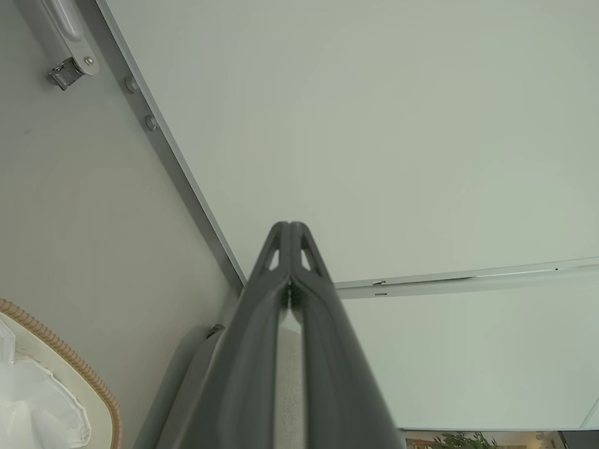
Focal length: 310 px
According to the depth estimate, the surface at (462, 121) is 63.2 centimetres from the camera.
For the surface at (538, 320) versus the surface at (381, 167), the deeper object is the surface at (538, 320).
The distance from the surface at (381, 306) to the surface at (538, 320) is 43.3 centimetres.
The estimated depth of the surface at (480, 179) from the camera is 68.8 centimetres.
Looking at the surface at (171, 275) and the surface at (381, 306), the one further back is the surface at (381, 306).
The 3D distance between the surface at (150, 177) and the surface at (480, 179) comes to 79.4 centimetres.
